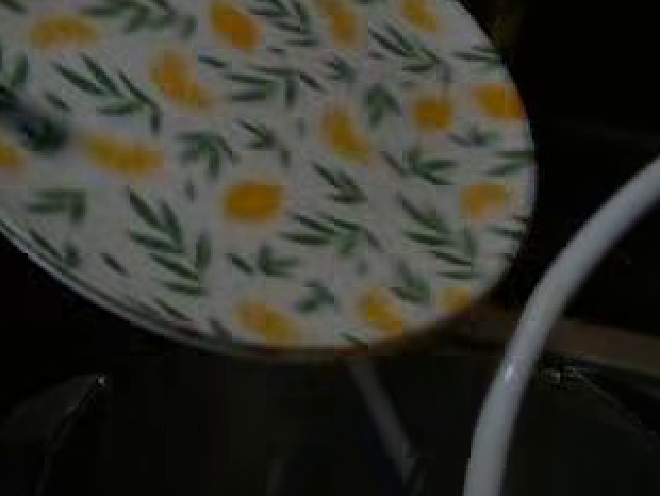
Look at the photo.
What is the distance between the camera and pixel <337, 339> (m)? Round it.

0.22 m.

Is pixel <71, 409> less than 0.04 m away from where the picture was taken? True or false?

False.

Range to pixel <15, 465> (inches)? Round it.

3 in from the camera.

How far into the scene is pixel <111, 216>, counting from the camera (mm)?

213 mm from the camera.

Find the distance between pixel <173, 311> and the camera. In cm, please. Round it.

20 cm.

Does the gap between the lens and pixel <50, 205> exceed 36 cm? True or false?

False.

